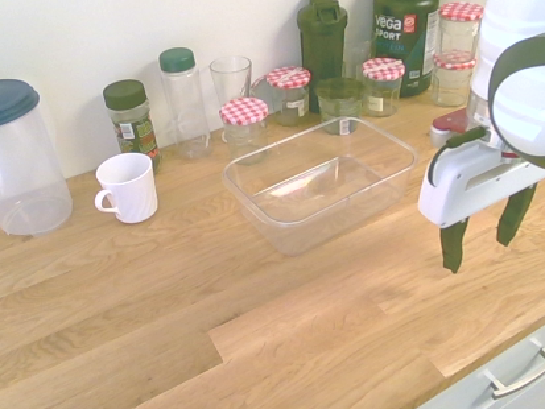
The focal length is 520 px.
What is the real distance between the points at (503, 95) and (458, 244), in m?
0.241
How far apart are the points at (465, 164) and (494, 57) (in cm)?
10.0
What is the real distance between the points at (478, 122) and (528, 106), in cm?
15.0
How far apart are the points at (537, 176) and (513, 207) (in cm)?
5.5
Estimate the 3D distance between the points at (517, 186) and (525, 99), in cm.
23.1
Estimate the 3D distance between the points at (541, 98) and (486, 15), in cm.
14.8
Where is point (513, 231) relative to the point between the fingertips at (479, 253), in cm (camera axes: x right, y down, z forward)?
3.9, -2.8, -0.7
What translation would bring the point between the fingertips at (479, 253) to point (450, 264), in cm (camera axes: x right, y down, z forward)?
-4.2, 0.9, -2.2
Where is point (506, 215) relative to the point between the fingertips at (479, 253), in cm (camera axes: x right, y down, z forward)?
3.0, -4.7, -0.4
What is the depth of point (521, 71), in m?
0.360
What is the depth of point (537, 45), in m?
0.355
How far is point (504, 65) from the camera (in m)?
0.379
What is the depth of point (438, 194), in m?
0.509
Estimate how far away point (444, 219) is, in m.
0.523
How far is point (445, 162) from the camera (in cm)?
50.1
